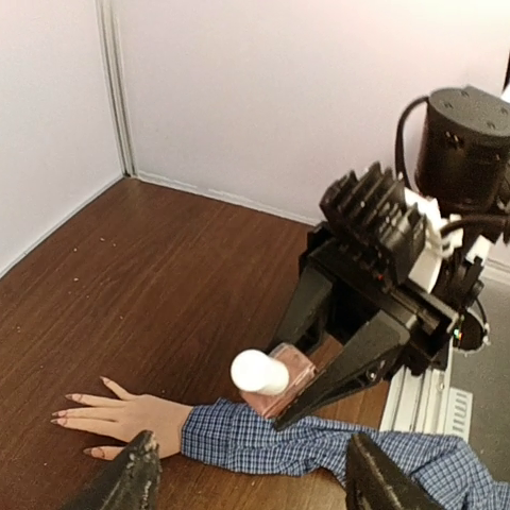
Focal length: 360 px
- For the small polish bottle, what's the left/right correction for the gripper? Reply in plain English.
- That's 0.006 metres to the right.
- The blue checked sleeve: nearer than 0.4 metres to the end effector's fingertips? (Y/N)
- Y
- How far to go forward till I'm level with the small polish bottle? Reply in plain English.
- Roughly 0.044 metres ahead of the tips.
